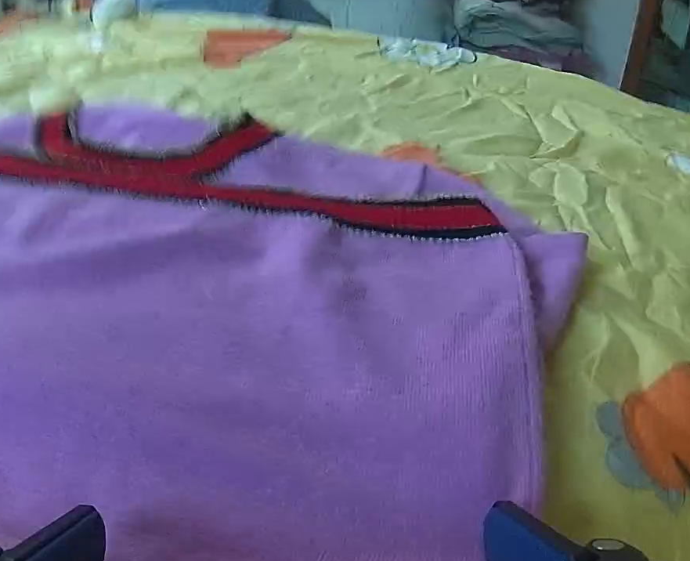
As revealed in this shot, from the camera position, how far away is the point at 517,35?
179.2 cm

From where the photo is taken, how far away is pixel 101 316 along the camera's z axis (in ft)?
0.71

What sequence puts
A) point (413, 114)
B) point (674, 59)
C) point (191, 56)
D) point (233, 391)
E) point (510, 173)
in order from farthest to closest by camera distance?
1. point (674, 59)
2. point (191, 56)
3. point (413, 114)
4. point (510, 173)
5. point (233, 391)

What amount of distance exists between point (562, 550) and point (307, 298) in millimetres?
158

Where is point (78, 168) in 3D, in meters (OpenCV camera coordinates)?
(-0.152, -0.069, 0.312)

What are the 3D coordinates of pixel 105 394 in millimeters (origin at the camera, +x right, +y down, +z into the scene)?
(-83, 38, 188)

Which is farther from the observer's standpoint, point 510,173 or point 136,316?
point 510,173

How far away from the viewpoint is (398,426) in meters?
0.18

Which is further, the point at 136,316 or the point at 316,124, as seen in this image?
the point at 316,124

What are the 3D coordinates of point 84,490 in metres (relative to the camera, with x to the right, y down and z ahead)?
(-0.079, 0.062, 0.157)

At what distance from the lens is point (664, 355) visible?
0.23 metres

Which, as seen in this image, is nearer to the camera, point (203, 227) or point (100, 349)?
point (100, 349)

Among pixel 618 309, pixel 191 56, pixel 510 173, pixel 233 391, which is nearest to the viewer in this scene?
pixel 233 391

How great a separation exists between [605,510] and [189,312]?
0.549 feet

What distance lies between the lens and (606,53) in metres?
2.03

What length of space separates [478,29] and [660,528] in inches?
75.22

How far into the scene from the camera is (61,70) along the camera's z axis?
20.36 inches

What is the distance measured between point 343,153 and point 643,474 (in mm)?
246

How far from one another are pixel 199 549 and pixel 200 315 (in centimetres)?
9.8

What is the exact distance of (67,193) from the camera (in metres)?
0.29

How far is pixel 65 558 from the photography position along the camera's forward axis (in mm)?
95

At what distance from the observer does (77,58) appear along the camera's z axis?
0.55 metres

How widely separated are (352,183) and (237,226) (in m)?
0.08
